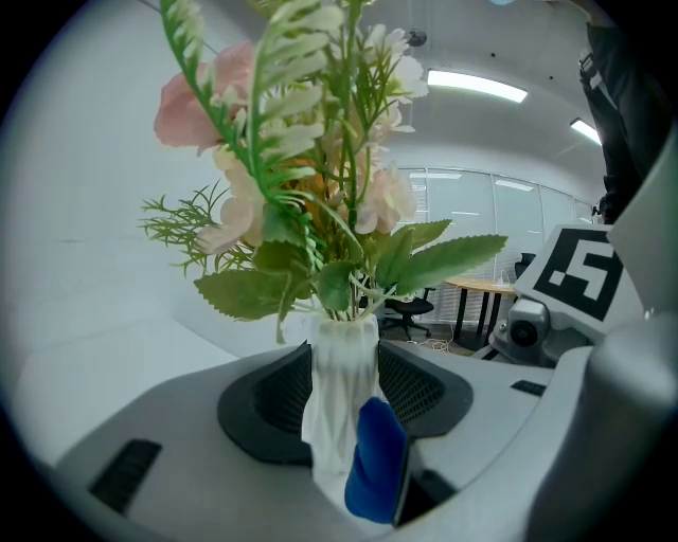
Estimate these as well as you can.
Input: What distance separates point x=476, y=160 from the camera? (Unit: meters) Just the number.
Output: 1.65
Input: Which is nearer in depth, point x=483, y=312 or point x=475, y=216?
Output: point x=483, y=312
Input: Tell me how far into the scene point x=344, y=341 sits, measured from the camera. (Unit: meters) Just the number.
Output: 0.08
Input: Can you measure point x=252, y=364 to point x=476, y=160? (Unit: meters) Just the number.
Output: 3.02
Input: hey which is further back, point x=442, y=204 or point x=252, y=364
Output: point x=442, y=204
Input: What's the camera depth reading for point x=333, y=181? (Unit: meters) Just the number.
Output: 0.08
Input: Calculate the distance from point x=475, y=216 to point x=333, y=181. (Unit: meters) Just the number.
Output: 2.61
